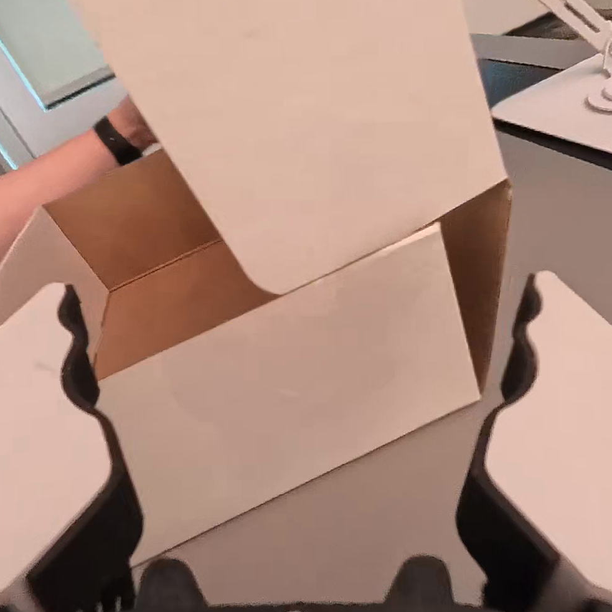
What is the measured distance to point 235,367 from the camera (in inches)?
7.50

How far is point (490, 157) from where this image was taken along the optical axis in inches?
7.08

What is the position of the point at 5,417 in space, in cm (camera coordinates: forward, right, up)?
(8.1, -4.9, -1.8)

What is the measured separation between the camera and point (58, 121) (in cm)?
271.8

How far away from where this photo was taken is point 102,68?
2695 millimetres

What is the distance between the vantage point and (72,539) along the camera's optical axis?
0.07 metres

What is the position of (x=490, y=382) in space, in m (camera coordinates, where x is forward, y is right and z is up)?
(0.246, 0.090, -0.037)

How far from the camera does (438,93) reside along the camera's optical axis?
6.39 inches

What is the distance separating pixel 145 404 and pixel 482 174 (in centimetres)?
15.2

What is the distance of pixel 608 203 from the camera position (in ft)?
1.04

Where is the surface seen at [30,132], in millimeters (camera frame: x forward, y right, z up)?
(2700, -1497, 953)

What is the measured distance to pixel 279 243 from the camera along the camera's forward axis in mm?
168

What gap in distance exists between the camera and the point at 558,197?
0.34 metres
